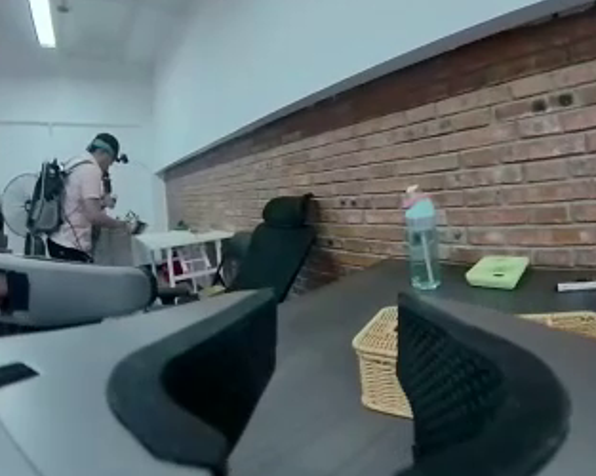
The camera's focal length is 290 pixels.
Query: Estimate how far from the lens pixel <277, 195> is.
a: 872 mm b: 1652 mm
Result: b
Query: Estimate how far from the lens pixel <336, 286> is.
a: 876 mm b: 1726 mm
Result: a
Query: Estimate how far from the lens the box near <379, 360> is.
a: 143 mm b: 552 mm c: 224 mm d: 352 mm
Result: d
Query: Estimate how far from the lens pixel <534, 80> is.
a: 1582 mm b: 759 mm c: 526 mm d: 1096 mm
Result: c
